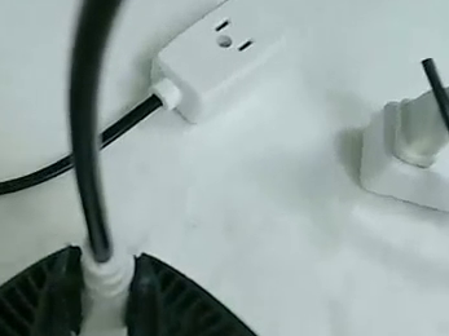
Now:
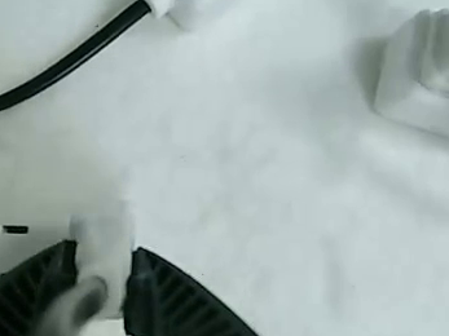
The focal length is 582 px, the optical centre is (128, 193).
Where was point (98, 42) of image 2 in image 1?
[118, 130]
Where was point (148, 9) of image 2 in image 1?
[160, 103]
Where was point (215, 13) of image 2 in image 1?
[216, 108]
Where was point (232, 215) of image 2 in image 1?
[240, 277]
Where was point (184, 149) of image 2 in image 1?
[194, 219]
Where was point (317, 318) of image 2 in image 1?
out of view
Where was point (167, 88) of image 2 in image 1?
[177, 169]
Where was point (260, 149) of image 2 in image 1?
[262, 220]
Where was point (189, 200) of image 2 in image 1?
[201, 264]
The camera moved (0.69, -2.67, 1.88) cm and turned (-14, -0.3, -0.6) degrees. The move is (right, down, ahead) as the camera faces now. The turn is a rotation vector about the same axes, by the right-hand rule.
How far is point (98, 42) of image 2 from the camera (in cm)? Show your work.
Same point in image 1: (118, 130)
Lens distortion: small
Without the rotation = (118, 130) rotated by (14, 0.3, 0.6) degrees = (122, -21)
Shift in y = -21 − 42 = -63 px
Pixels from centre = -21 − 193 = -214 px
Depth = (focal length × move down − pixels from centre × move ahead) / shift = (582 × (-2.67) − (-214) × 1.88) / (-63) = (-1553.94 − (-402.32)) / (-63) = -1151.62 / (-63) = 18.3 cm
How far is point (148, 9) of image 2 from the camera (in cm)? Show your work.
Same point in image 1: (160, 103)
Lens distortion: small
Without the rotation = (160, 103) rotated by (14, 0.3, 0.6) degrees = (167, -51)
Shift in y = -51 − 9 = -60 px
Pixels from centre = -51 − 193 = -244 px
Depth = (focal length × move down − pixels from centre × move ahead) / shift = (582 × (-2.67) − (-244) × 1.88) / (-60) = (-1553.94 − (-458.72)) / (-60) = -1095.22 / (-60) = 18.3 cm
